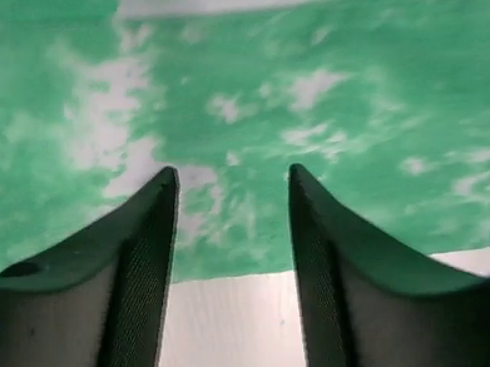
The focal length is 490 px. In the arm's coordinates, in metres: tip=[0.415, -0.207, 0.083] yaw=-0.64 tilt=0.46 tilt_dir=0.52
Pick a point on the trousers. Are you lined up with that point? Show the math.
Trousers: pixel (415, 87)
Spot straight below the gripper: (195, 81)
Error right in the image ≈ 0.106 m
Error up in the image ≈ -0.011 m
Image right, in the arm's axes = (cos(yaw), sin(yaw)) = (cos(-0.64), sin(-0.64)) = (0.802, -0.597)
Image up, in the arm's axes = (-sin(yaw), cos(yaw)) = (0.597, 0.802)
Move = error right × image right + error up × image up = 0.106 × (0.802, -0.597) + (-0.011) × (0.597, 0.802) = (0.078, -0.072) m
Goal = tip + move = (0.415, -0.207) + (0.078, -0.072) = (0.493, -0.279) m
Distance to move = √(0.078² + (-0.072)²) = 0.106 m
Lined up (within 0.02 m)? 0.106 ≥ 0.02, so no
